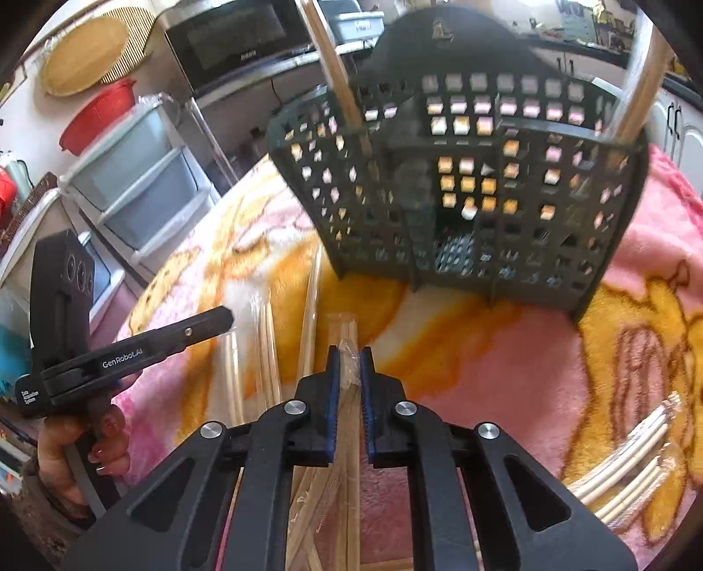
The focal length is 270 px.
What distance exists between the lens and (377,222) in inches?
5.79

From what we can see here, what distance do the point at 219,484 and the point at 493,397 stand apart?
12.5cm

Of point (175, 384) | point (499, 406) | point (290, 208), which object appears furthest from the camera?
point (290, 208)

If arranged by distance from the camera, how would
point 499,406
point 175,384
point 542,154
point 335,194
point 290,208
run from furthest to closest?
point 290,208 > point 175,384 > point 335,194 > point 499,406 > point 542,154

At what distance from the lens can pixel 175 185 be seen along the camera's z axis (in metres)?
0.602

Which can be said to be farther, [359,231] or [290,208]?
[290,208]

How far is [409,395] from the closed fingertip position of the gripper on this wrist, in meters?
0.037

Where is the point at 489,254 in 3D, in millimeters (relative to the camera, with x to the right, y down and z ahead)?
(74, -18, 128)

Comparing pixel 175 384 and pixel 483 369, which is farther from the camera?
pixel 175 384

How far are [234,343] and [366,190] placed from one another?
0.152 meters

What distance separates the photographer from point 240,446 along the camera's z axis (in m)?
0.065

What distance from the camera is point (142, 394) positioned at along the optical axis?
19.4 cm

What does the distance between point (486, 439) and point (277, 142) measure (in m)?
0.159

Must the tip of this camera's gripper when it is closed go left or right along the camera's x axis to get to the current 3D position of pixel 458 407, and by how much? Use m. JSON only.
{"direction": "right", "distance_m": 0.054}

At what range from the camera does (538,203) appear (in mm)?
88

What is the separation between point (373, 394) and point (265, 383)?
0.332 feet

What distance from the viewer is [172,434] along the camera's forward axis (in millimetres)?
157

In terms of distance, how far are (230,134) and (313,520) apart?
1.233 metres

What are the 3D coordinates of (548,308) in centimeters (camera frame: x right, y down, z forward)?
(12.1, 1.2, 13.1)

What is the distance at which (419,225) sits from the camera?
0.442ft

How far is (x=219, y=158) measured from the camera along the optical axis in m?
0.626

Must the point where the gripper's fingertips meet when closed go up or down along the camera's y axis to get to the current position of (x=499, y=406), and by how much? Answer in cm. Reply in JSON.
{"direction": "down", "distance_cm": 2.2}

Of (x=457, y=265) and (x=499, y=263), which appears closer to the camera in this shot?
(x=499, y=263)

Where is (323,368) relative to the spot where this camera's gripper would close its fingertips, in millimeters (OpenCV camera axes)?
(-17, 11, 28)

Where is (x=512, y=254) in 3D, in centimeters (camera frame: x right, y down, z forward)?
(8.5, -1.8, 12.1)

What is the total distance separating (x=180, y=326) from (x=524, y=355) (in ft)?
0.704

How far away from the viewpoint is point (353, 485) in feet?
0.352
